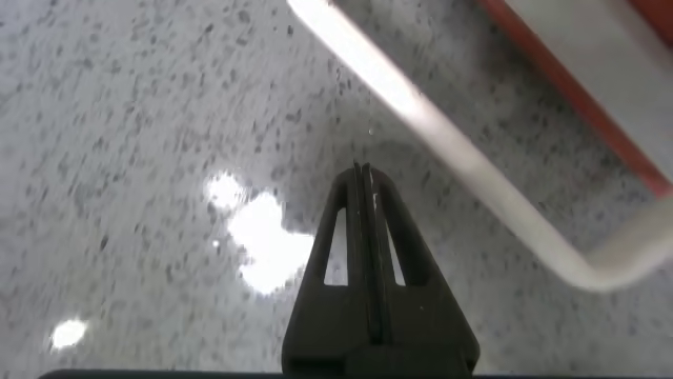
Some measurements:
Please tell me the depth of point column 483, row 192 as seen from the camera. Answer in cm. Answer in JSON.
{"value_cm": 11}
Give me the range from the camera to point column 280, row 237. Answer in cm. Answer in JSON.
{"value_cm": 16}
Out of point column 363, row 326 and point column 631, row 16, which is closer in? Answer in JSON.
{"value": "point column 363, row 326"}
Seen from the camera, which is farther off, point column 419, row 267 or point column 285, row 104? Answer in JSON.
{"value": "point column 285, row 104"}
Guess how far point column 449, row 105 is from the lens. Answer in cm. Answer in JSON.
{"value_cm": 14}
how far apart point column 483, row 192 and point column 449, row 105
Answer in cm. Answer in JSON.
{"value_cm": 5}
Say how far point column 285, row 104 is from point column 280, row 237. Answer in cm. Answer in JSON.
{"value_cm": 6}
